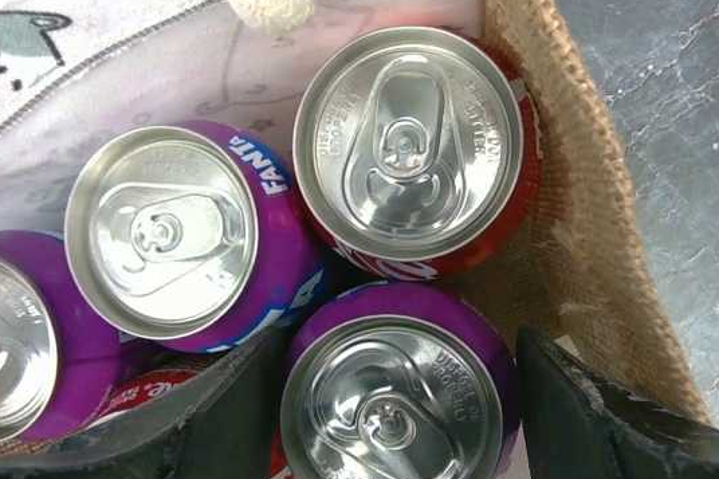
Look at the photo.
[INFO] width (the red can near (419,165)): 5.6 centimeters
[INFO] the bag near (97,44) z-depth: 10.9 centimeters
